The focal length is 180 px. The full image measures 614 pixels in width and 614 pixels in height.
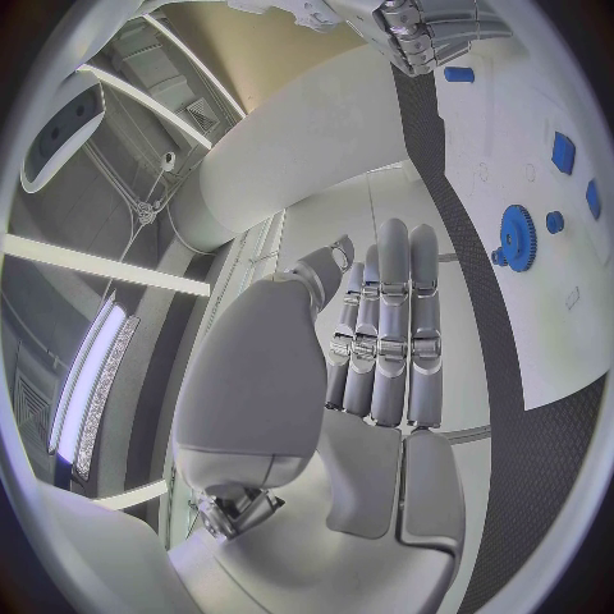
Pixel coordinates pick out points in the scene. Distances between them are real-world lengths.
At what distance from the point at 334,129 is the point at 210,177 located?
93.8 centimetres

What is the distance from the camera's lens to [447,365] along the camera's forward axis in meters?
0.684

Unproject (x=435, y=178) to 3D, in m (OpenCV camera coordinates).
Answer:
(0.320, -0.267, 0.332)

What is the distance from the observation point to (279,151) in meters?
0.884

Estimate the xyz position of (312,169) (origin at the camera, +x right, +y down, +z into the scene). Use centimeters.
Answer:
(1.6, -68.8, 94.9)

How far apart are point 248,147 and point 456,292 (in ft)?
4.599

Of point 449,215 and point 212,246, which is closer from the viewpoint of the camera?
point 449,215

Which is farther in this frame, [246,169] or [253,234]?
[253,234]

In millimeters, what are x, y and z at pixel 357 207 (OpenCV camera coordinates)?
(374, -640, 1268)

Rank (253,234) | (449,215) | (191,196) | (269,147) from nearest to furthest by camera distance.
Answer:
(449,215), (269,147), (191,196), (253,234)

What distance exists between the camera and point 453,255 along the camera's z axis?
0.807 metres

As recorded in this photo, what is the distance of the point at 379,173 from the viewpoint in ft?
4.370

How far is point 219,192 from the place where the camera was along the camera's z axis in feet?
3.659

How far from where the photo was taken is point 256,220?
4.249 feet

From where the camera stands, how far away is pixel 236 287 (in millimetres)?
1504

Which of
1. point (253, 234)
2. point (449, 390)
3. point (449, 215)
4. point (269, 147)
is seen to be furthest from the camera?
point (253, 234)

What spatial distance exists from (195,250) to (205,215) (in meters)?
0.379

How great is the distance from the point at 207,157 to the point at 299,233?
3.037ft

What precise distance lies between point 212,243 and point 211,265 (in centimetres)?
17.0

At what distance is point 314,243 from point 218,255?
96.4 centimetres

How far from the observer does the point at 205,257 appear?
1601 mm

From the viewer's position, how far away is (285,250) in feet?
4.709
